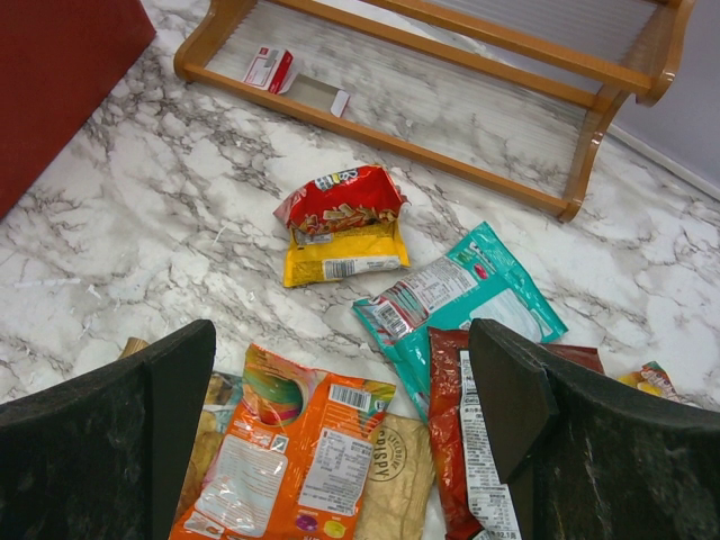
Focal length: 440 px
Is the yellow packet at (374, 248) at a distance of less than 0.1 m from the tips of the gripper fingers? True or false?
False
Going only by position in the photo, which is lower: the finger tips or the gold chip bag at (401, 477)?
The gold chip bag at (401, 477)
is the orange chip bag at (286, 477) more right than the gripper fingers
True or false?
False
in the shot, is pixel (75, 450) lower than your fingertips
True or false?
True
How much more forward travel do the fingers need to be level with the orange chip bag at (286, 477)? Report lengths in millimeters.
Approximately 13 mm
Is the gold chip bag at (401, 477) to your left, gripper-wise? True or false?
False
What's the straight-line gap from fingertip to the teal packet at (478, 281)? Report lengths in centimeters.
Approximately 30.1 cm
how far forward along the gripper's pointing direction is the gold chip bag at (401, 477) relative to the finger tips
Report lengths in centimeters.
Approximately 2.3 cm
